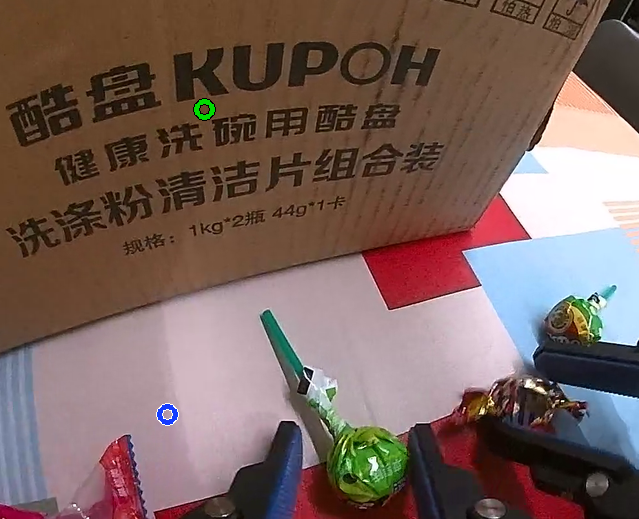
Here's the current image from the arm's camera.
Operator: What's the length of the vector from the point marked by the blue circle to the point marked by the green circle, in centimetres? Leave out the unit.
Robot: 9.5
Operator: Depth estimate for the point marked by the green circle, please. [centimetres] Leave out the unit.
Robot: 8.5
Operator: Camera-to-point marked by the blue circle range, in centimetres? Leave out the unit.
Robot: 11.9
